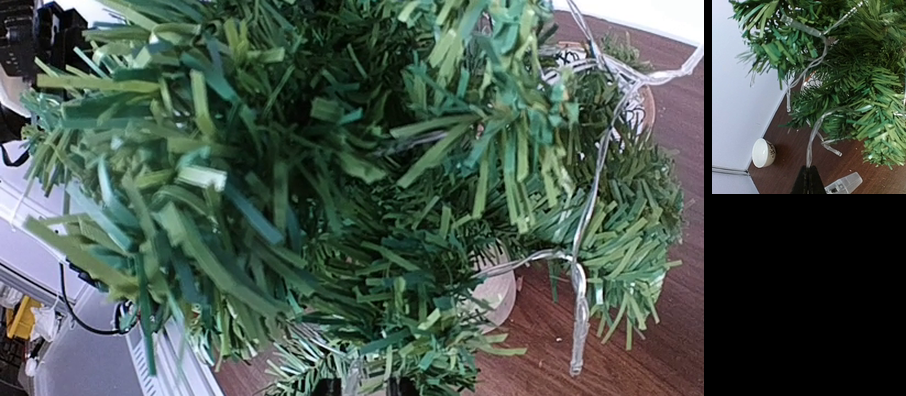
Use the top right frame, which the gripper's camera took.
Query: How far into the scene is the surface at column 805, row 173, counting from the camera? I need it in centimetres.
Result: 8.0 cm
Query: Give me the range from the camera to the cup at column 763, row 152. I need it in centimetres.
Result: 51.5 cm
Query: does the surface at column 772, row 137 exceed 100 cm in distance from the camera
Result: No
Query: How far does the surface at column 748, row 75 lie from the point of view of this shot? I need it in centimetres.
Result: 51.4 cm
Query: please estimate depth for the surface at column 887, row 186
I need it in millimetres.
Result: 230 mm
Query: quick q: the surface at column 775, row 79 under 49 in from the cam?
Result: Yes
